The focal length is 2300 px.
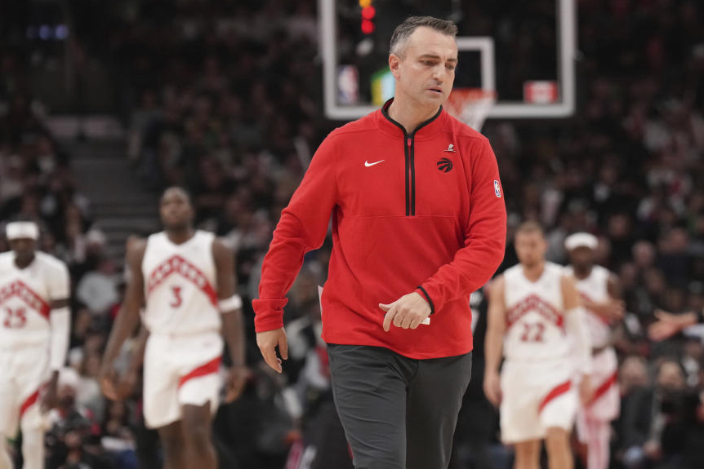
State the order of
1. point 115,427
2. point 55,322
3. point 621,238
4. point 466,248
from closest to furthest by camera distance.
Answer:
1. point 466,248
2. point 55,322
3. point 115,427
4. point 621,238

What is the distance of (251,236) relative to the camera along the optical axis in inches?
1117

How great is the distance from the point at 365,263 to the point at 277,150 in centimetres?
2400

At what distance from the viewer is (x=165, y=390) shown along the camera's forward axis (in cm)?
1567

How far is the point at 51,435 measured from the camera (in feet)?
60.0

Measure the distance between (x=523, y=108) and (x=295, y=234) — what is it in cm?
1360

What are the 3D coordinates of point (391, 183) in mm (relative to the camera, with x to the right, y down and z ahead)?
(155, -198, 8984)

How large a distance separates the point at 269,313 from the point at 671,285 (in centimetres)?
1996

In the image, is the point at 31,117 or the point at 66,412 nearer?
the point at 66,412

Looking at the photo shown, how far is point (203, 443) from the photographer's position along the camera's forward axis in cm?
1524

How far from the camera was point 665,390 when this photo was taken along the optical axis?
829 inches

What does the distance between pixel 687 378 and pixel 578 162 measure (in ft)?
32.9

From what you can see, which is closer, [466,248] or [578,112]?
[466,248]

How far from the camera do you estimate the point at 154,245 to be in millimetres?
16172

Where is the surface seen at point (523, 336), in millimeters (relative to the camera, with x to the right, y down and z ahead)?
(1295, 773, 17376)

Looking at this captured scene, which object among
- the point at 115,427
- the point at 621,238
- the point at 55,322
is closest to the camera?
the point at 55,322

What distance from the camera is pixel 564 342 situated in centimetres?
1739

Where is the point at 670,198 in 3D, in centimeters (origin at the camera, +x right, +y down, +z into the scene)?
(441, -50, 3180)

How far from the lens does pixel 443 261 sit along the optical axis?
356 inches

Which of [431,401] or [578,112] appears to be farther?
[578,112]

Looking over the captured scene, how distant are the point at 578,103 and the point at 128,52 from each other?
1465 centimetres

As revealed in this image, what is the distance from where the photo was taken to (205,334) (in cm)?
1593

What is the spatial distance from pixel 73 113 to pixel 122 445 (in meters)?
16.5
